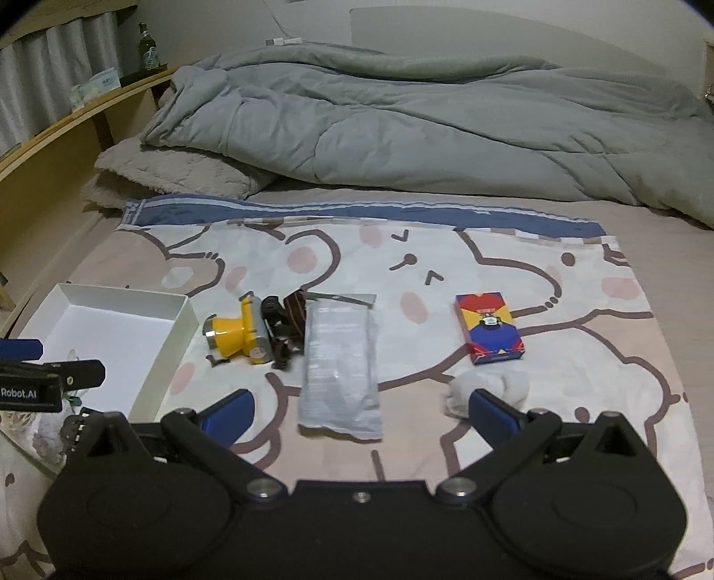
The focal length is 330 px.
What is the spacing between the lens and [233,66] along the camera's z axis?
26.19 inches

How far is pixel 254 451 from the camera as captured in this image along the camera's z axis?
0.923 feet

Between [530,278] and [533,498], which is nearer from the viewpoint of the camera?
[533,498]

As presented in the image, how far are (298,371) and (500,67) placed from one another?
3.100 feet

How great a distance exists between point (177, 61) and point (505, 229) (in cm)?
130.2

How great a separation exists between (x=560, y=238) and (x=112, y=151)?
3.077 feet

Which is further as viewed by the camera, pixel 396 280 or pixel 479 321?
pixel 396 280

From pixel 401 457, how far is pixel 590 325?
0.285 meters

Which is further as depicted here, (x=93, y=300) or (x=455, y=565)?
(x=93, y=300)

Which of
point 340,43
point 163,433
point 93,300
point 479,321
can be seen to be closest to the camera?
point 163,433

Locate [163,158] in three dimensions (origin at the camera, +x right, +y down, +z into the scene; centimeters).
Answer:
(-42.7, -32.4, 56.0)

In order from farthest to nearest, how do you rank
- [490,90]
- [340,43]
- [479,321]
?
[340,43]
[490,90]
[479,321]

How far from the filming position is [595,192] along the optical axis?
1.814 feet

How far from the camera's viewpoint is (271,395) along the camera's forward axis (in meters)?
0.324

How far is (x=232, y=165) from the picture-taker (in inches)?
24.59

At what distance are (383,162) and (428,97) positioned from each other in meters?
0.211

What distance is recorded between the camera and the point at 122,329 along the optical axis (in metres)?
0.397

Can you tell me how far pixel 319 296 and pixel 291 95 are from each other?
558mm

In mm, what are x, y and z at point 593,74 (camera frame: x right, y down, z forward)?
(656, -678, 599)

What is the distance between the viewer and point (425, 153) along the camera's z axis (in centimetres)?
57.7

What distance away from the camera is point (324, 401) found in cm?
29.6

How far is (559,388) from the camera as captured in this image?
300 millimetres

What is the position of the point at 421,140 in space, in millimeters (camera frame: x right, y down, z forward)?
(109, -328, 579)
